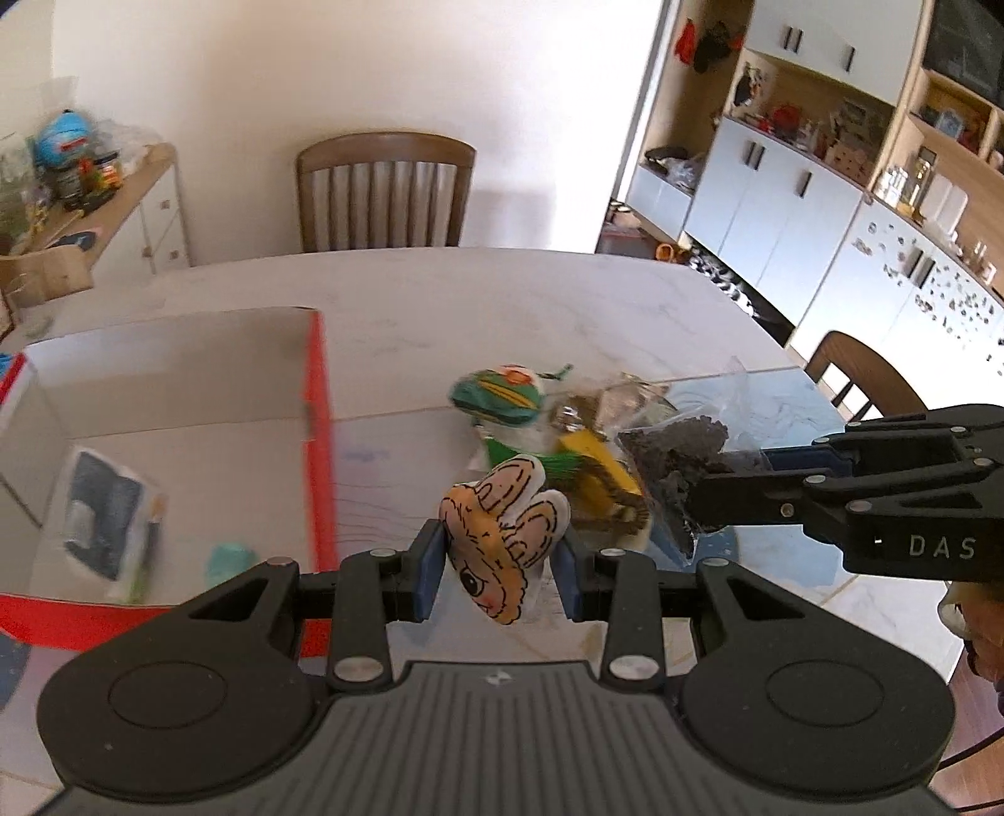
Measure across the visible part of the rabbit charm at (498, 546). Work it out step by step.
Physical size ~ 3.8 cm
Opposite edges: (454, 569), (570, 511)
Size in the image = sqrt((570 - 454)**2 + (569 - 511)**2) = 130 px
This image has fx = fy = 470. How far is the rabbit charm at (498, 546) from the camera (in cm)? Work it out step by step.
Distance = focal length * physical size / size in the image = 470 * 3.8 / 130 = 13.7 cm
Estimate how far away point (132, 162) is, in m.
0.698
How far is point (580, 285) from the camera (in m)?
0.613
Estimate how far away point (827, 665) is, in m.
0.049
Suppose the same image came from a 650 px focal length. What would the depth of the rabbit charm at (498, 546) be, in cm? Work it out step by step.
Distance = focal length * physical size / size in the image = 650 * 3.8 / 130 = 19.0 cm
